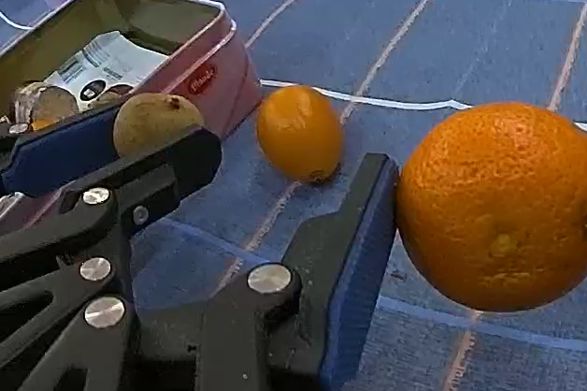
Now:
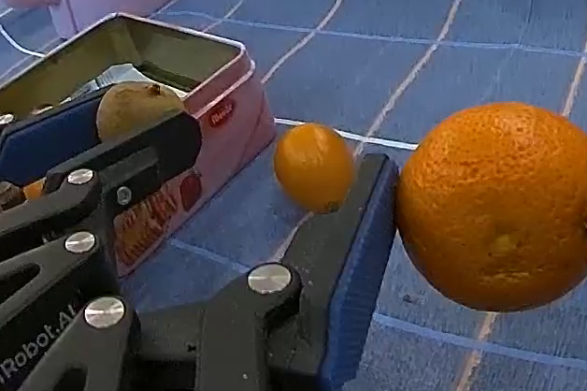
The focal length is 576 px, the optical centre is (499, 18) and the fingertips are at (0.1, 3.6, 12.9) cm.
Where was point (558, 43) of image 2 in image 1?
out of view
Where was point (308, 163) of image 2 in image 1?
[291, 129]
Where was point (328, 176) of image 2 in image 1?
[312, 142]
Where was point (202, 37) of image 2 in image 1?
[187, 0]
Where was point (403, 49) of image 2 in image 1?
[395, 0]
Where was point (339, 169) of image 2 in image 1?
[325, 135]
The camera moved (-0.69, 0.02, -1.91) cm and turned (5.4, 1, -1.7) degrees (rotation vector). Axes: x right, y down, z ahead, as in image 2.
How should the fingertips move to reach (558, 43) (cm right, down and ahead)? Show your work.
Same point in image 1: out of view, so can't triangulate
Depth ≈ 32.8 cm
Right of the camera = (x − centre x) × depth ÷ focal length = (558 − 499) × 32.8 ÷ 576 = 3.4 cm
Down from the camera = (y − centre y) × depth ÷ focal length = (43 − 18) × 32.8 ÷ 576 = 1.4 cm
Offset = (right, down, depth) − fingertips = (3.4, 1.4, 32.8) − (0.1, 3.6, 12.9) = (3.3, -2.2, 19.9) cm
Would closing now pinch that exact spot? no
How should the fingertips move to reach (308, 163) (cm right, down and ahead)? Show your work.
Same point in image 1: (291, 129)
Lens distortion: noticeable, but triangulation still works here
Without the rotation = (291, 129) rotated by (-5.4, -1, 1.7) degrees = (271, 181)
Parallax in x = 271 − 308 = -37 px
Pixels from centre = 271 − 499 = -228 px
Depth = (focal length × move right − pixels from centre × move ahead) ÷ parallax = (576 × (-0.69) − (-228) × (-1.91)) ÷ (-37) = (-397.44 − 435.48) ÷ (-37) = -832.92 ÷ (-37) = 22.5 cm
Right of the camera ≈ -8.0 cm
Down from the camera ≈ 6.0 cm
Offset = (right, down, depth) − fingertips = (-8.0, 6.0, 22.5) − (0.1, 3.6, 12.9) = (-8.1, 2.4, 9.6) cm
Would closing now pinch that exact spot? no
